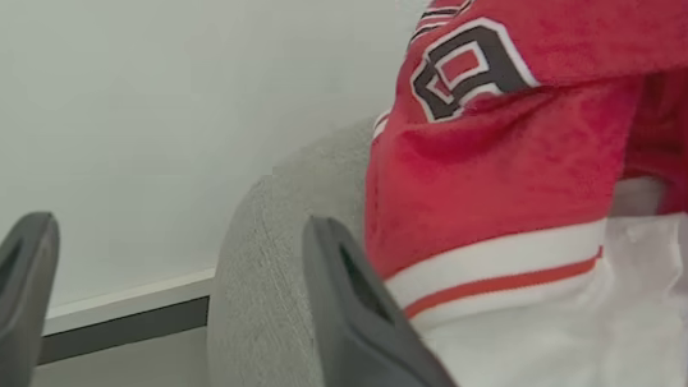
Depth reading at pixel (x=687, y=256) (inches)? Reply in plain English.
About 7.0 inches from the camera.
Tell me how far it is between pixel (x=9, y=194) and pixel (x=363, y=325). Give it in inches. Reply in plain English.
About 20.7 inches.
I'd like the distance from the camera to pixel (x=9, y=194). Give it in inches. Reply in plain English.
Around 20.2 inches.
